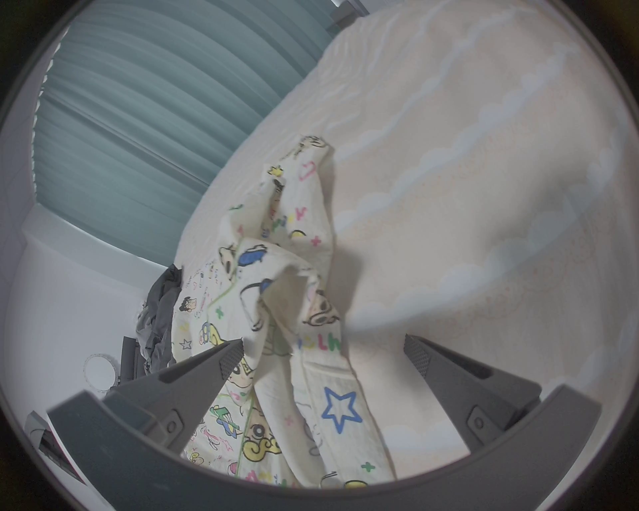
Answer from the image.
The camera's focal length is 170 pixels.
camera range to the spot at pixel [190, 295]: 364 mm
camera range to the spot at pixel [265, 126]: 606 mm
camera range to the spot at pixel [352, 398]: 85 mm
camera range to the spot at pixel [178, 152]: 1027 mm
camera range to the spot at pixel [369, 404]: 79 mm
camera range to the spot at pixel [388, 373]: 81 mm
